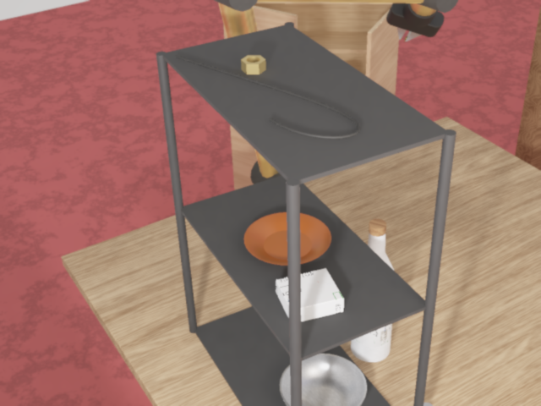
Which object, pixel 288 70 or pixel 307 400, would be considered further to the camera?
pixel 307 400

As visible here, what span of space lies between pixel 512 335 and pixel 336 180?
652 mm

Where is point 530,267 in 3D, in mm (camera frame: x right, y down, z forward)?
(570, 142, 1723)

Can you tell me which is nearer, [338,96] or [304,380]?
[338,96]

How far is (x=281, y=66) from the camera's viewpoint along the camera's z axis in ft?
3.926

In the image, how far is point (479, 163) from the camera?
6.820ft

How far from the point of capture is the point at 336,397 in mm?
1426

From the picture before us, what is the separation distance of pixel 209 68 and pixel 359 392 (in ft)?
2.083

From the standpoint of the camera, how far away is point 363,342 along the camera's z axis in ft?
4.870

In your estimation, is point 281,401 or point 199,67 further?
point 281,401

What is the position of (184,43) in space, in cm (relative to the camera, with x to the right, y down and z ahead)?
(-54.3, -100.8, 497.4)

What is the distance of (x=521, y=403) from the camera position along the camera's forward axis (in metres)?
1.414

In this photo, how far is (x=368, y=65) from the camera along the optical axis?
2642 mm

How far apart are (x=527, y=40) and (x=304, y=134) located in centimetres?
424.1

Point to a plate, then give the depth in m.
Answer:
[274,238], 1.327 m

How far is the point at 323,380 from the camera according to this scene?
1.457 m

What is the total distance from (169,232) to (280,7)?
1462 mm

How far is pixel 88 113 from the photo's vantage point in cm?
423.6
